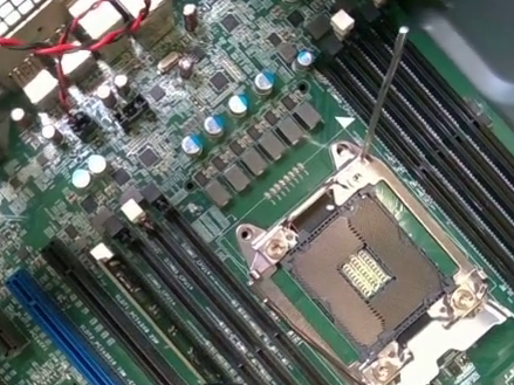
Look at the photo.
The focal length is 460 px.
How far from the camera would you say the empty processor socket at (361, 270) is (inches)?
8.0 inches
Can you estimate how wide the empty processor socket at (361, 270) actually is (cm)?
6.0 centimetres
